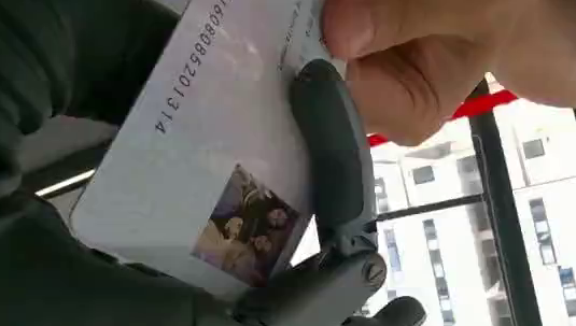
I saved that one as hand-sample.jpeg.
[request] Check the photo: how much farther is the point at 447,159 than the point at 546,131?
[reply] About 0.56 m.
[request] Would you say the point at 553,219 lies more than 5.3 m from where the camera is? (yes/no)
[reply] No.
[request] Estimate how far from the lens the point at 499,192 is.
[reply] About 3.24 m.
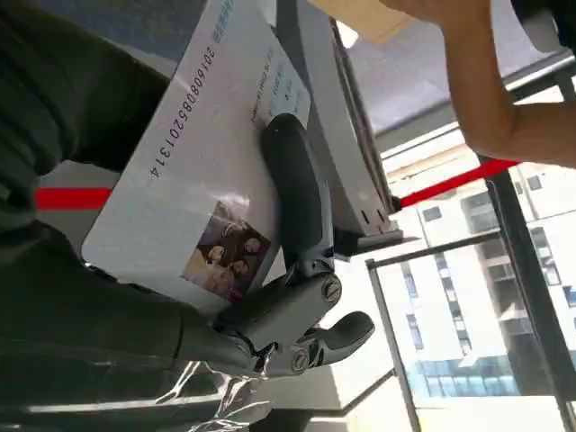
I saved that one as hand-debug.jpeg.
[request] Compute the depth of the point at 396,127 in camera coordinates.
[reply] About 3.78 m.
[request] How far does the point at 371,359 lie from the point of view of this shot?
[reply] About 3.60 m.
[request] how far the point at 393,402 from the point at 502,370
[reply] About 1.05 m.
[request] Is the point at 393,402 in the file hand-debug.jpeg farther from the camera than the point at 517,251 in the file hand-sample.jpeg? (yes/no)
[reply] Yes.
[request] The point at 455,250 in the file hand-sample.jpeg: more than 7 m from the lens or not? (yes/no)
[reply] No.
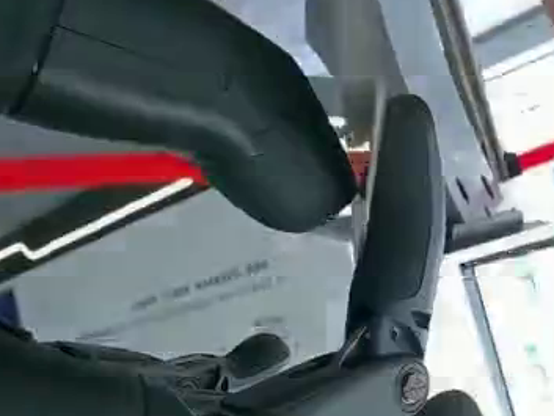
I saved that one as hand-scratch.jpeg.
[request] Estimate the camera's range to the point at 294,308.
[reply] About 3.64 m.
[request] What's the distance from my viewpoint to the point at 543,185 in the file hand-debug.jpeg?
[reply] About 3.04 m.
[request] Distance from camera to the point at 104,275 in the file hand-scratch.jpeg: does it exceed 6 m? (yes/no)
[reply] No.
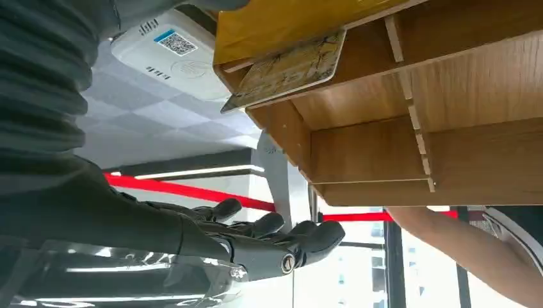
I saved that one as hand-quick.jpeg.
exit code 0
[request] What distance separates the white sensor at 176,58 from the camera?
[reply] About 0.23 m.
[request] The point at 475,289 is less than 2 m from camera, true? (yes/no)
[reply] No.
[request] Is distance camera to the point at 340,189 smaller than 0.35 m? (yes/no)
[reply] Yes.
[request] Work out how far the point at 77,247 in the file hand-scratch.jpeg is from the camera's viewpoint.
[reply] About 5.09 m.
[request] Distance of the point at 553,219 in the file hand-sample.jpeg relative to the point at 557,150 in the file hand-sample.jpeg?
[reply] About 0.49 m.
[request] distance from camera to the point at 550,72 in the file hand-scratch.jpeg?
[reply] About 3.86 m.
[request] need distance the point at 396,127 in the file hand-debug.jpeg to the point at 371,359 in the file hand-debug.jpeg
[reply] About 2.24 m.
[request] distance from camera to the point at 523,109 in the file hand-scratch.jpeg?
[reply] About 3.97 m.
